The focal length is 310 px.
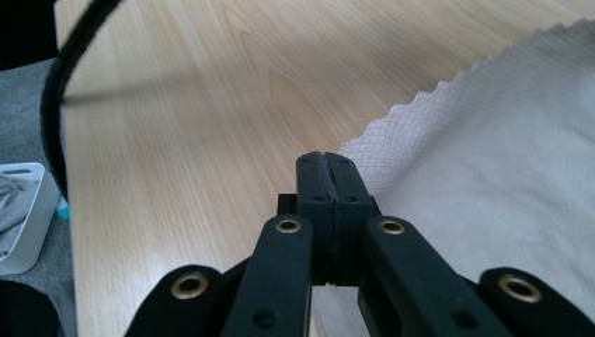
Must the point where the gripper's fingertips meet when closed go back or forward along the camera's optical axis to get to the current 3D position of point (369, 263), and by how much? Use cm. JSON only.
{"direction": "back", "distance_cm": 3.8}

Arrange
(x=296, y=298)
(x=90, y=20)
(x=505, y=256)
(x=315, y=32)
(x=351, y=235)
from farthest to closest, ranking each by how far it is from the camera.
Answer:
(x=315, y=32)
(x=90, y=20)
(x=505, y=256)
(x=351, y=235)
(x=296, y=298)

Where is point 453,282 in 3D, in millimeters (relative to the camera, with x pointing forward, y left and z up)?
(55, -28, -21)

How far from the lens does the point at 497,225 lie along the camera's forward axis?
155 millimetres

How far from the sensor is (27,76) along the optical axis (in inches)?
39.86

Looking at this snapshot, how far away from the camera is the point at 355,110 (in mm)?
202

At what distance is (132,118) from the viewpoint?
0.636 feet

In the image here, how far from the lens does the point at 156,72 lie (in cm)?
22.1

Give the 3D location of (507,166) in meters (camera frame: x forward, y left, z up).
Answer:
(0.176, -0.122, 0.001)

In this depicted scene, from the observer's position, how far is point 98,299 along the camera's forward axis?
132 millimetres

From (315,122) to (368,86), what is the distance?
2.09 inches

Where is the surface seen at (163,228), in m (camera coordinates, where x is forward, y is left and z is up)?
(0.152, 0.067, -0.030)

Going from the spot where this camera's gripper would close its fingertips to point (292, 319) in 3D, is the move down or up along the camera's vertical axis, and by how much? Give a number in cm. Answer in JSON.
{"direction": "down", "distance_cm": 1.7}

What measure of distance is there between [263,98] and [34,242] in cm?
73.8

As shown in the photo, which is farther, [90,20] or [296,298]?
[90,20]

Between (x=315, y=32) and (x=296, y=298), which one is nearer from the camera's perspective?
(x=296, y=298)

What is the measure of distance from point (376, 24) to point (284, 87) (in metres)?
0.115

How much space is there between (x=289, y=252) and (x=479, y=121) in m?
0.178

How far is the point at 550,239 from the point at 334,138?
122mm

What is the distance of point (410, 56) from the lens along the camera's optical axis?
0.779 feet

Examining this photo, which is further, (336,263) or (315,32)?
(315,32)

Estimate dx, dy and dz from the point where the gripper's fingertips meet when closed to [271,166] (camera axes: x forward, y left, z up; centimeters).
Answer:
(6.2, 2.3, 0.8)

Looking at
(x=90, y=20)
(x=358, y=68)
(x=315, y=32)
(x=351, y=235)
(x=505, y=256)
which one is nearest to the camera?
(x=351, y=235)

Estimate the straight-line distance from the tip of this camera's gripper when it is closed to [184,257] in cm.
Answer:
7.8

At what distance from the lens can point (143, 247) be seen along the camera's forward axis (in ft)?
0.479

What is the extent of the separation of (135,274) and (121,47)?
0.186 m

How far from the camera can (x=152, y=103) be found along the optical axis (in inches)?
7.97
